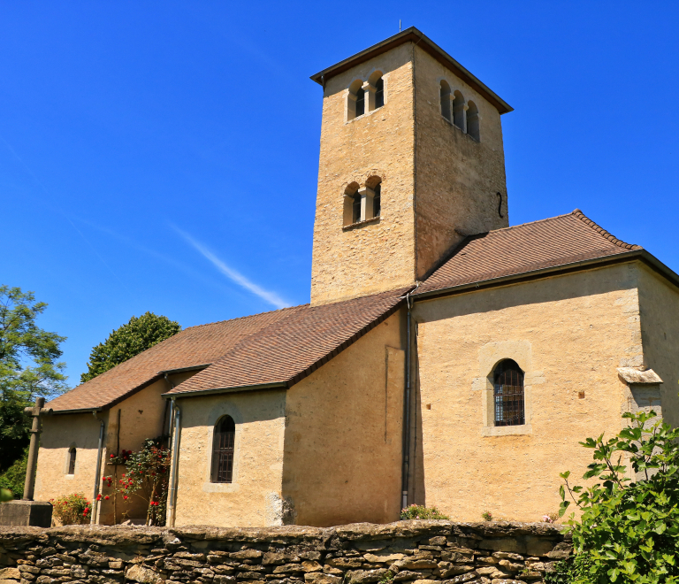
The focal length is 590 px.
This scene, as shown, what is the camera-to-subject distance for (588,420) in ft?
35.1

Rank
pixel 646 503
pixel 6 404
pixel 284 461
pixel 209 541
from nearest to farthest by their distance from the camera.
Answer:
1. pixel 646 503
2. pixel 209 541
3. pixel 284 461
4. pixel 6 404

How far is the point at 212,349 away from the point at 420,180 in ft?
26.6

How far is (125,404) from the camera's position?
1703 cm

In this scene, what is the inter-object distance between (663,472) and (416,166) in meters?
11.4

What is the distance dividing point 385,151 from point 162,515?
36.9 ft

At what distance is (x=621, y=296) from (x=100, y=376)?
17.8 metres

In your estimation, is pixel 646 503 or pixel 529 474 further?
pixel 529 474

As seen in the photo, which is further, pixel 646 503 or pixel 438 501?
pixel 438 501

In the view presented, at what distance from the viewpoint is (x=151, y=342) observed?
3225 cm

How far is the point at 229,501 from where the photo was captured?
12000mm

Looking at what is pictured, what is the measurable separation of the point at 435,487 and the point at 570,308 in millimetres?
4700

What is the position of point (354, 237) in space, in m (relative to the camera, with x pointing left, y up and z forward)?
(-0.41, 1.55, 16.86)

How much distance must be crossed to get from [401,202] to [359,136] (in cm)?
298

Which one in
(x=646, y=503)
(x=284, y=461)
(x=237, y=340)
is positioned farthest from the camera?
(x=237, y=340)

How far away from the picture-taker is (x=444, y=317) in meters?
13.5

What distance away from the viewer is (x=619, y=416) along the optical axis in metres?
10.4

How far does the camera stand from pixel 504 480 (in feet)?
37.8

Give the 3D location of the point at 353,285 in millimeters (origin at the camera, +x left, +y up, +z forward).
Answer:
(-382, 185, 16531)

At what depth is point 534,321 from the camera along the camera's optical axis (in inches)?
469

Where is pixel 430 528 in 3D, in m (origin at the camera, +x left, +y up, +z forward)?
(-0.99, -2.58, 6.46)

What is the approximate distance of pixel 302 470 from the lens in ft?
37.5

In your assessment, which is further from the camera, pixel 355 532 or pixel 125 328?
pixel 125 328
